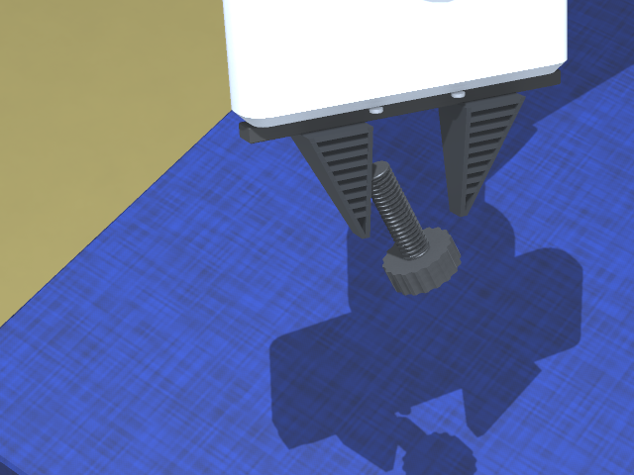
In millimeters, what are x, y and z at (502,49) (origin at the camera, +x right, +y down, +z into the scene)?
(68, -69, 572)

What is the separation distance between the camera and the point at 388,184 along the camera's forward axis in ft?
1.891

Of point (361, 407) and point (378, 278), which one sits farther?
point (378, 278)

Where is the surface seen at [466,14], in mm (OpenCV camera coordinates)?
(54, -80, 560)

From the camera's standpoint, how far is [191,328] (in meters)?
0.801

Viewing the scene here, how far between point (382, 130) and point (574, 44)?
0.445 feet

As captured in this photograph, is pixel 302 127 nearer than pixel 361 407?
Yes

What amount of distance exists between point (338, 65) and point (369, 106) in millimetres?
23

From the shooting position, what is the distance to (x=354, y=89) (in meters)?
0.550

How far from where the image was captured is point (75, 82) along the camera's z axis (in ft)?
6.730

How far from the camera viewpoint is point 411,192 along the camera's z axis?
85.8 centimetres

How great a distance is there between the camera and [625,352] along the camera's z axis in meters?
0.790

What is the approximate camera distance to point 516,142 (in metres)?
0.881

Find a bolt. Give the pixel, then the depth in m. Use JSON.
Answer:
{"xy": [413, 245], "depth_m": 0.590}

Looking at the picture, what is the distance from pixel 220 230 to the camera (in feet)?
2.761

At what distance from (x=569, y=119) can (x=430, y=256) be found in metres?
0.328

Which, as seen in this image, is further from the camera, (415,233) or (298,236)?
(298,236)
